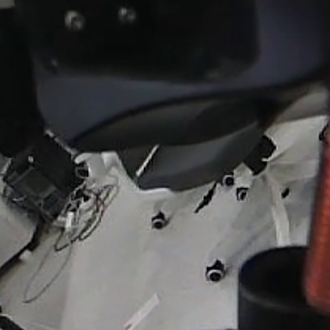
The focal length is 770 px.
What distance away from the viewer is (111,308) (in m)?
2.997

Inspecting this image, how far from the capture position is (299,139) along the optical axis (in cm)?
276.9

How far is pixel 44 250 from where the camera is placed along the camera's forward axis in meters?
4.089

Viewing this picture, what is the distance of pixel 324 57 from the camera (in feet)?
0.260

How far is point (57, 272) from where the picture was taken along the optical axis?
3.740 meters

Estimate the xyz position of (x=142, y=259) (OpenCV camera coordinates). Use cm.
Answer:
(-8.3, 36.7, 309.7)

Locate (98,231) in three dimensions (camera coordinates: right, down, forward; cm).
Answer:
(-29.9, 30.5, 371.0)

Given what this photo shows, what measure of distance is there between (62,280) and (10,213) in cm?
54.3

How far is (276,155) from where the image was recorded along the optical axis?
2712 mm

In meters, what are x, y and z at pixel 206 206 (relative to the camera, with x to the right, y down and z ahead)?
(0.155, 0.156, 2.979)

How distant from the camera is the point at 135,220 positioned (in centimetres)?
344.9

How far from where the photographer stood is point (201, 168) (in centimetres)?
216.1

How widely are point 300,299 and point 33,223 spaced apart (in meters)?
4.150

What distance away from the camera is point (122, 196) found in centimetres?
378.8

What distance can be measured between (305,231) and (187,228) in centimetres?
75.5
